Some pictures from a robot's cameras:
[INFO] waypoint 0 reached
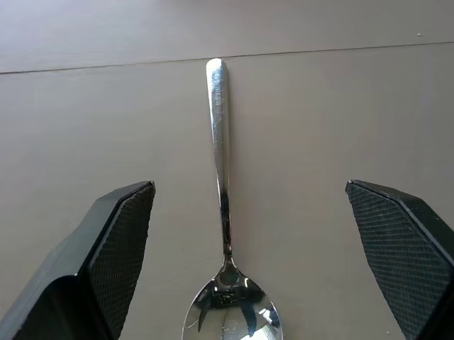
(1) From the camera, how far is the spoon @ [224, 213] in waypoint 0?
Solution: About 0.149 meters from the camera.
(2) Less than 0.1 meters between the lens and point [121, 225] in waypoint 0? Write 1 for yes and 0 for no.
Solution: 1
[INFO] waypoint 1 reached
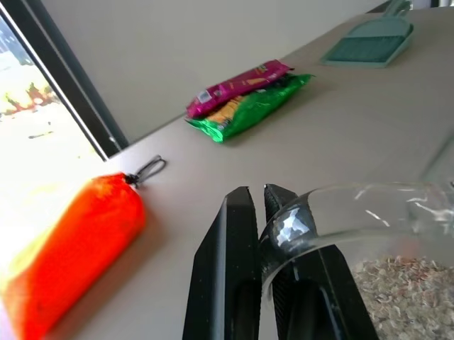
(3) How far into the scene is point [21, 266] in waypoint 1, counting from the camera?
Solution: Point [21, 266] in waypoint 1 sits about 0.262 meters away.
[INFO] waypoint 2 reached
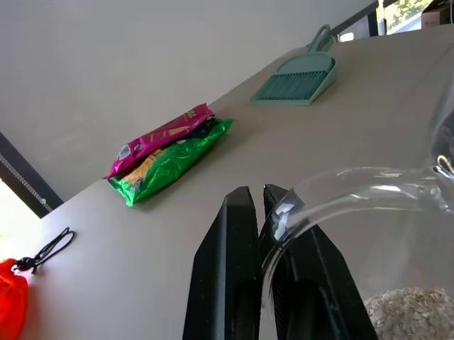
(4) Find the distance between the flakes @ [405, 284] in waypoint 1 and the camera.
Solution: Its depth is about 0.166 meters.
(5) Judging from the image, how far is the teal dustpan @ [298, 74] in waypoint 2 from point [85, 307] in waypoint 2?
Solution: Best guess: 0.453 meters.
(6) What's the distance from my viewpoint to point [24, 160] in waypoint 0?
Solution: It's about 0.167 meters away.
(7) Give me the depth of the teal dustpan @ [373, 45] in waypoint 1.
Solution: It's about 0.496 meters away.
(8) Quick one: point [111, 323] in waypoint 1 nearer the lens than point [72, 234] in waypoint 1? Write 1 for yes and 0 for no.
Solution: 1
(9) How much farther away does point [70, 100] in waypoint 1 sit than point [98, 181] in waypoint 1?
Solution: 0.306 meters, approximately.
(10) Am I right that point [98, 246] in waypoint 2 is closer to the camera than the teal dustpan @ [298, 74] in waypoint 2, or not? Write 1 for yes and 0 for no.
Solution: 1
